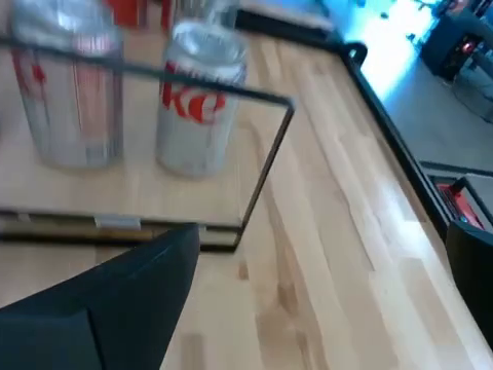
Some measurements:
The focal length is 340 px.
(1) Aligning with the slim can at (69, 90). Lateral correction? Vertical correction? No need to be exact.
Solution: 0.16 m left; 0.04 m up.
(2) How far forward until the jaws are level with the slim can at (69, 90)? No need to be exact.
Solution: 0.13 m.
